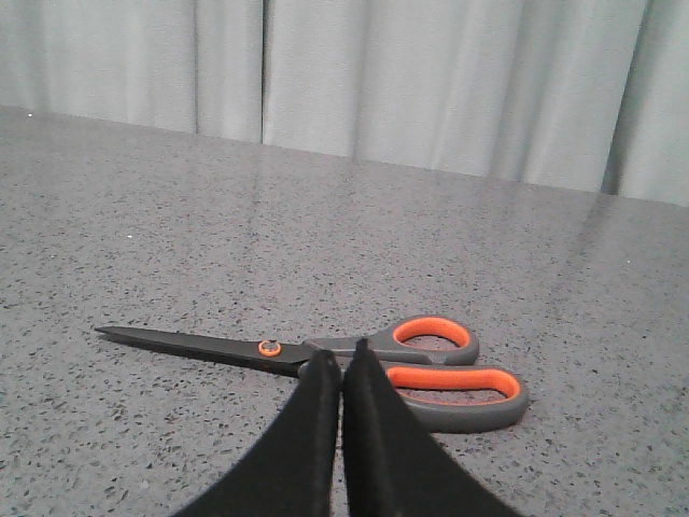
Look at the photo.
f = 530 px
Query: Depth-wise, the spot at pixel (39, 75) or the spot at pixel (651, 355): which comes first?
Result: The spot at pixel (651, 355) is nearer the lens.
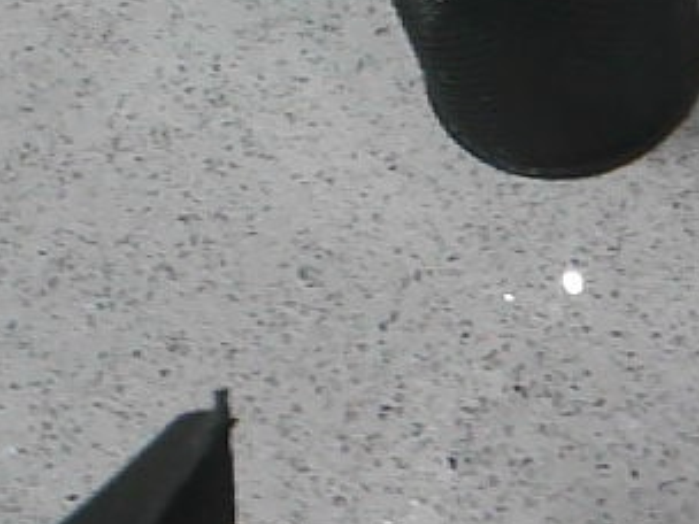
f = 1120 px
Query: Depth-wise, the spot at pixel (24, 79) or the spot at pixel (481, 260): which comes first?
Result: The spot at pixel (481, 260) is nearer the lens.
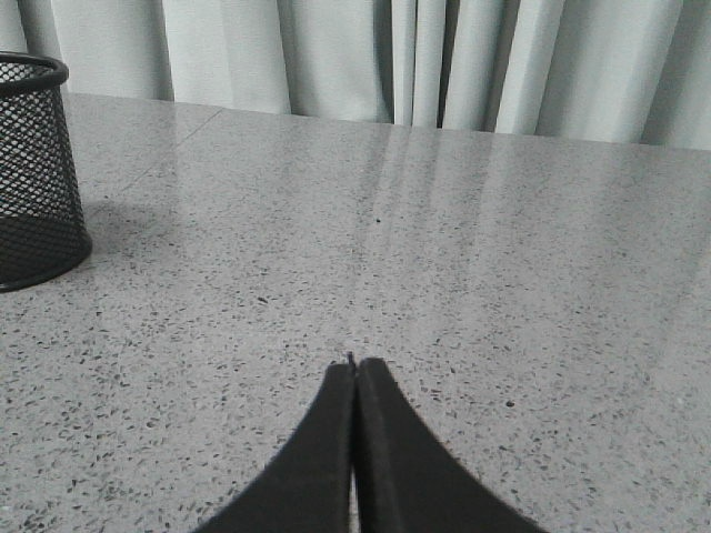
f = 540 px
Query: Depth-wise, the spot at pixel (221, 453) or the spot at pixel (262, 488): which comes first?
Result: The spot at pixel (262, 488) is nearer the lens.
